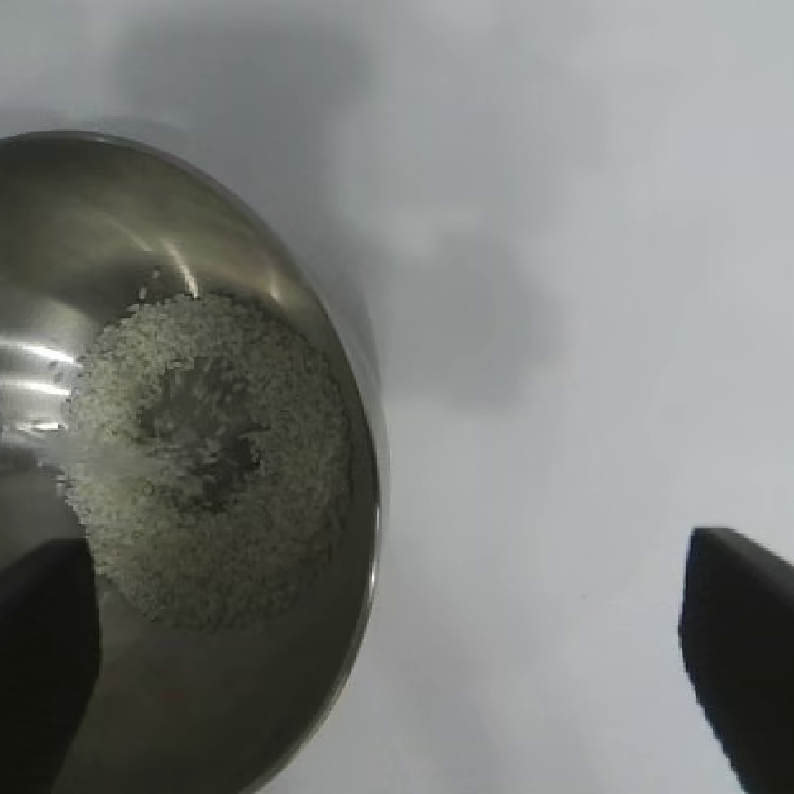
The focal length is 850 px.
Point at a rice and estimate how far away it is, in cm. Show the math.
Location: (209, 480)
Edge pixels: (207, 296), (207, 631)
Size in the image = 631 - 296 = 335 px
Real size ≈ 11.8 cm
Depth = focal length × real size / size in the image = 850 × 11.8 / 335 = 29.9 cm
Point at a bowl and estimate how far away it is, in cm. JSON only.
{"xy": [65, 222], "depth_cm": 27.7}
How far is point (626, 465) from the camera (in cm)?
27.8
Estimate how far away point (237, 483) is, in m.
0.303
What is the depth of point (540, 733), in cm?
28.5
